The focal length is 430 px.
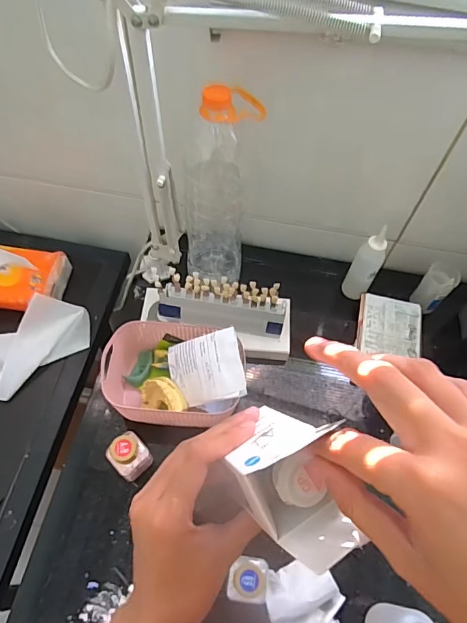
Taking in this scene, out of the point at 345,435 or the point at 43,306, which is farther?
the point at 43,306

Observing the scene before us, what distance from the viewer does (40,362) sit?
2.215 ft

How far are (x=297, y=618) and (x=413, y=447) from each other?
39.6cm

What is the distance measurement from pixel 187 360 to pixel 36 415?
0.276m

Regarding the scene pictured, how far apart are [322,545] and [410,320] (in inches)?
20.06

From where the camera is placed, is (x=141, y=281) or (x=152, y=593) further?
(x=141, y=281)

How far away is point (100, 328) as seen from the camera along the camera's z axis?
0.729 m

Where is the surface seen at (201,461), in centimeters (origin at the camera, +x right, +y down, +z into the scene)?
(-1.9, 9.0, 25.6)

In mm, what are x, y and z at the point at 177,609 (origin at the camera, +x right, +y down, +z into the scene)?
(-34, 184, 264)

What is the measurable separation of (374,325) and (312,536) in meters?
0.469

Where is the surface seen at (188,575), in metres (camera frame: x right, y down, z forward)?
(-0.028, 0.163, 0.263)

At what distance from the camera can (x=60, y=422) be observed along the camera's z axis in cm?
64.8

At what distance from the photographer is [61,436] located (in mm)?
649

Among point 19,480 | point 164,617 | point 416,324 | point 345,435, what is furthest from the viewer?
point 416,324

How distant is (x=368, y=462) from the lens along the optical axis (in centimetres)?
17.9

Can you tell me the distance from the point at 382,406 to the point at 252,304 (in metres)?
0.401

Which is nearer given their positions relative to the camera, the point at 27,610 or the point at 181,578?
the point at 181,578

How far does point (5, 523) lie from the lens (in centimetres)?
57.3

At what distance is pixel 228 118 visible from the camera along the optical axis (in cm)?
47.2

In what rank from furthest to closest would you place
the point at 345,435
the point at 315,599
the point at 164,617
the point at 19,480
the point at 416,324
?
the point at 416,324
the point at 19,480
the point at 315,599
the point at 164,617
the point at 345,435

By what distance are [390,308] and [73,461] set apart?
513 mm

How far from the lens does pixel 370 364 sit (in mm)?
202

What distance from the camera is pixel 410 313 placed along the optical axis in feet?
2.213
